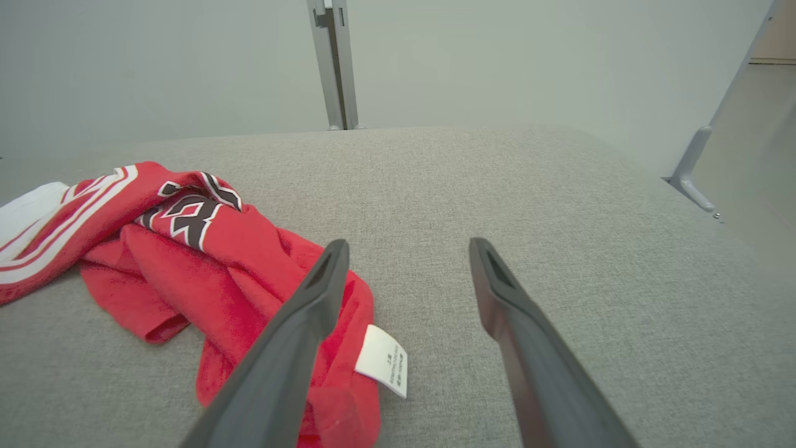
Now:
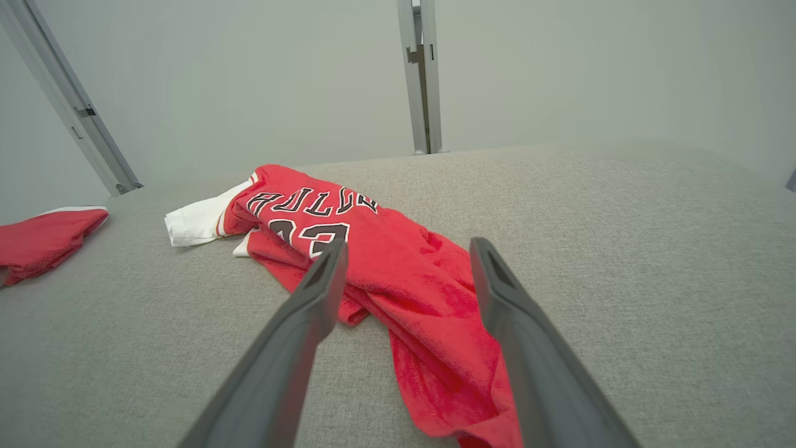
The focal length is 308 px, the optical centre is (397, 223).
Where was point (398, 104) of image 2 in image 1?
[308, 73]
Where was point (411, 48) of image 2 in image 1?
[318, 11]
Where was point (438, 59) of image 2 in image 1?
[349, 25]
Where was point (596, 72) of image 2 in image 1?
[509, 54]
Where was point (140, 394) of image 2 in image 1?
out of view
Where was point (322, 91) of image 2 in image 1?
[218, 52]
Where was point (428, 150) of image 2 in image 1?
[343, 126]
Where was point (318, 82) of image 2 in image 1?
[212, 41]
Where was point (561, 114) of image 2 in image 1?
[476, 95]
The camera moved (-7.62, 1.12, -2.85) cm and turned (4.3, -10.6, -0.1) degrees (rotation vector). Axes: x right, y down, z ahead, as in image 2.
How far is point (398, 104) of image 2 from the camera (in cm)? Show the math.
Match in image 1: (308, 73)
Lens distortion: small
Corrected for the turn = (308, 73) rotated by (-4.3, 10.6, 0.1) degrees = (369, 105)
Disparity in x = 369 - 398 = -29 px
Pixels from centre = 369 - 397 = -28 px
Depth = (focal length * move right - pixels from centre * move ahead) / disparity = (308 * (-7.62) - (-28) * (-2.85)) / (-29) = (-2346.96 - 79.8) / (-29) = -2426.76 / (-29) = 83.7 cm
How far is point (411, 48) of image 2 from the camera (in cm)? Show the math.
Match in image 1: (318, 11)
Lens distortion: small
Corrected for the turn = (318, 11) rotated by (-4.3, 10.6, 0.1) degrees = (379, 49)
Disparity in x = 379 - 411 = -32 px
Pixels from centre = 379 - 397 = -18 px
Depth = (focal length * move right - pixels from centre * move ahead) / disparity = (308 * (-7.62) - (-18) * (-2.85)) / (-32) = (-2346.96 - 51.3) / (-32) = -2398.26 / (-32) = 74.9 cm
